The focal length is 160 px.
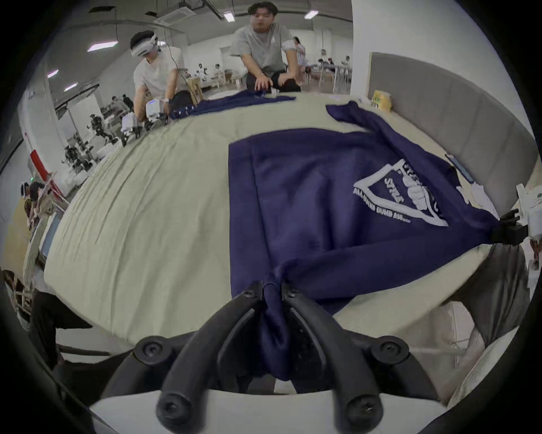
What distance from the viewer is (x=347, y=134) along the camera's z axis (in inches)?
12.42

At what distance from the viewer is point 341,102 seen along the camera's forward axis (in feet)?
2.035

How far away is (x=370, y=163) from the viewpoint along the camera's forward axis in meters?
0.273

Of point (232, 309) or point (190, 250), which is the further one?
point (190, 250)

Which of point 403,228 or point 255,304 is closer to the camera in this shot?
point 255,304

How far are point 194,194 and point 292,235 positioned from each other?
0.625 ft

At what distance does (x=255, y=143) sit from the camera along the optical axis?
31.9 centimetres

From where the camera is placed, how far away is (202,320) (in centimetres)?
14.7

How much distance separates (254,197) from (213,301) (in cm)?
15.7

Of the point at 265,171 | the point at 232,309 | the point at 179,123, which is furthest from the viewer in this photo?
the point at 179,123

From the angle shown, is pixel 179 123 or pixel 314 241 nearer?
pixel 314 241

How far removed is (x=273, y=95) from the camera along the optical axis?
75.1cm

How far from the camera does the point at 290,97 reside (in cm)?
65.1

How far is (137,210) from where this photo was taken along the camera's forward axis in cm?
26.2

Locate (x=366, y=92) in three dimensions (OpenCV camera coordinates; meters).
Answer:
(0.674, -0.891, 0.778)

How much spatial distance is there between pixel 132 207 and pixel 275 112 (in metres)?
0.541

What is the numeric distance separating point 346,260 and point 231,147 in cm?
31.6

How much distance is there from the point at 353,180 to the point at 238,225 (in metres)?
0.197

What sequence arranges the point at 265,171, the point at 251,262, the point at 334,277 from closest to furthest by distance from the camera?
the point at 334,277 → the point at 251,262 → the point at 265,171

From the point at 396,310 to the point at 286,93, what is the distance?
1089mm

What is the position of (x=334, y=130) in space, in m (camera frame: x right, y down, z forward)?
(0.179, -0.250, 0.394)

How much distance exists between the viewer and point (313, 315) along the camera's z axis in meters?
0.070

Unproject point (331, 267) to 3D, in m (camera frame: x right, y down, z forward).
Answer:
(0.053, 0.044, 0.132)
